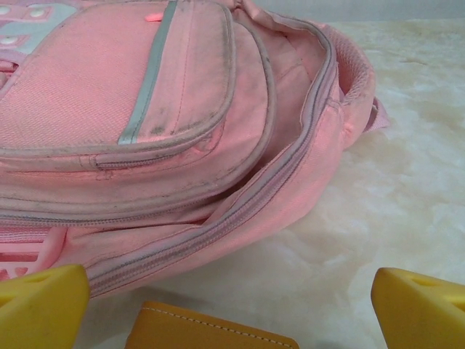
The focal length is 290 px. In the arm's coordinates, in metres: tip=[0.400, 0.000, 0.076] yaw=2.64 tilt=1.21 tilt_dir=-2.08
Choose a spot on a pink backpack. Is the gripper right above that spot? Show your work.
Pink backpack: at (173, 131)
Spot straight below the gripper: (227, 325)
Gap right in the picture ≈ -0.030 m
Gap up in the picture ≈ 0.086 m
Picture right, in the arm's axes = (cos(yaw), sin(yaw)) = (cos(2.64), sin(2.64)) = (-0.877, 0.481)
Picture up, in the arm's axes = (-sin(yaw), cos(yaw)) = (-0.481, -0.877)
Move = gap right × picture right + gap up × picture up = -0.030 × (-0.877, 0.481) + 0.086 × (-0.481, -0.877) = (-0.015, -0.090) m
Target = tip + move = (0.400, 0.000) + (-0.015, -0.090) = (0.385, -0.090) m
Length of the move = √((-0.015)² + (-0.090)²) = 0.091 m
Lined up (within 0.02 m)? 0.091 ≥ 0.02, so no
